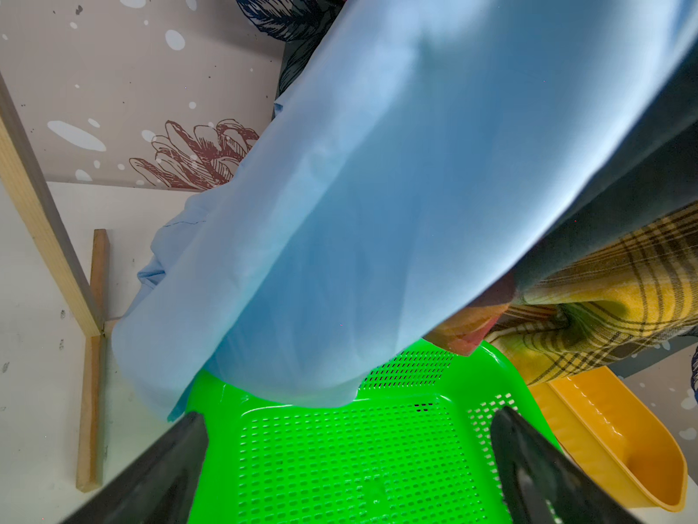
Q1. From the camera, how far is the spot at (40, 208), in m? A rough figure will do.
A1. 0.19 m

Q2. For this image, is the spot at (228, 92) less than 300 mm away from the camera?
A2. No

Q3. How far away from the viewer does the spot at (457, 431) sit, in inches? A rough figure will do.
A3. 16 in

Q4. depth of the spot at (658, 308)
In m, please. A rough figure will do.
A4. 0.18 m

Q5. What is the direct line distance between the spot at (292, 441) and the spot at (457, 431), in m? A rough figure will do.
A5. 0.23 m

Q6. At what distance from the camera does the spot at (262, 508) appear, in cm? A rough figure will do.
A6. 28 cm

